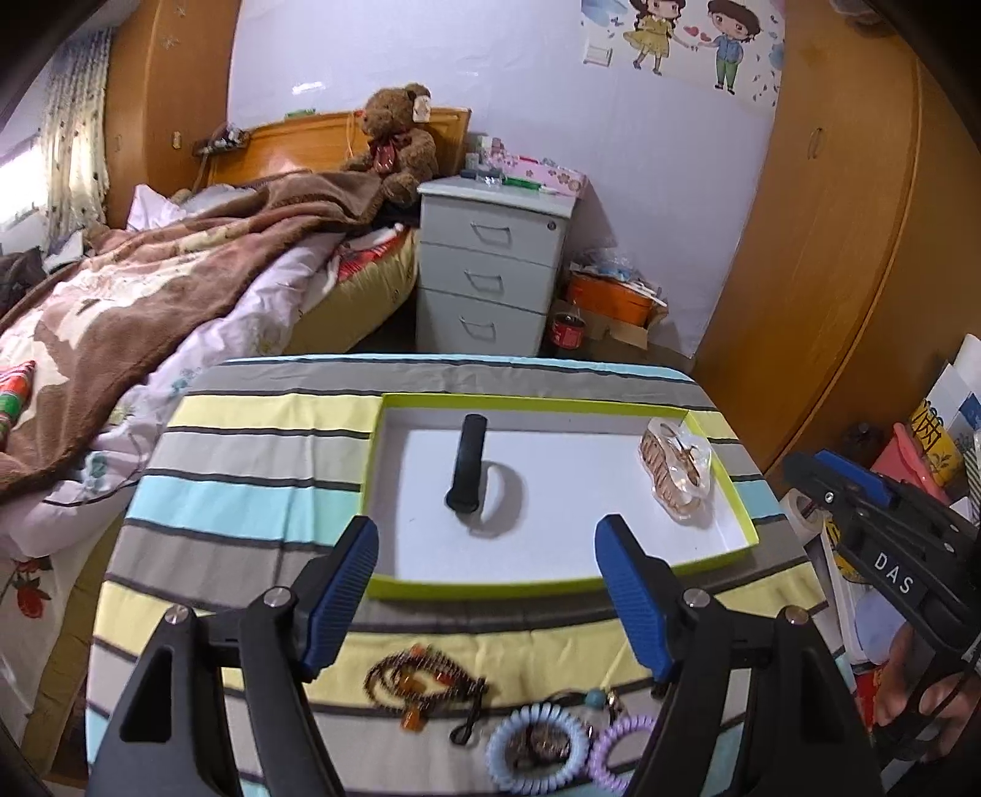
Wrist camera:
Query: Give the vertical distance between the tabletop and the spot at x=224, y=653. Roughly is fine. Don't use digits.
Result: Fourteen centimetres.
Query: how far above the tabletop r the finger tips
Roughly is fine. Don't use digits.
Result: Ten centimetres.
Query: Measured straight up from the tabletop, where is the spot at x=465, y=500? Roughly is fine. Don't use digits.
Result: Three centimetres.
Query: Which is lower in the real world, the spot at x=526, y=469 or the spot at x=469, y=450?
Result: The spot at x=526, y=469.
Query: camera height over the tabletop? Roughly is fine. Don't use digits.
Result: Twenty-two centimetres.
